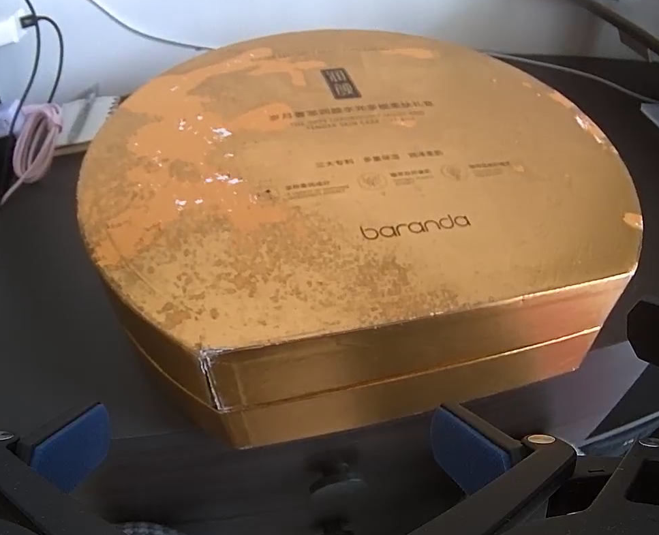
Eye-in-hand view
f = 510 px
- Distance of the spot at (2,99) from the lens?
a: 0.241 m
b: 1.100 m
c: 0.113 m
d: 0.515 m
- d
- Can you tell how far the spot at (525,125) is from the camera?
a: 0.149 m
b: 1.456 m
c: 0.318 m
d: 0.680 m
- c
- Estimate the camera's range to the spot at (39,414).
a: 0.287 m
b: 0.203 m
- a
- hey which is further back, the spot at (545,454) or the spot at (575,173)
a: the spot at (575,173)
b: the spot at (545,454)
- a
- From where this photo was taken, how far away is the spot at (119,347)?
a: 0.323 m
b: 0.194 m
- a
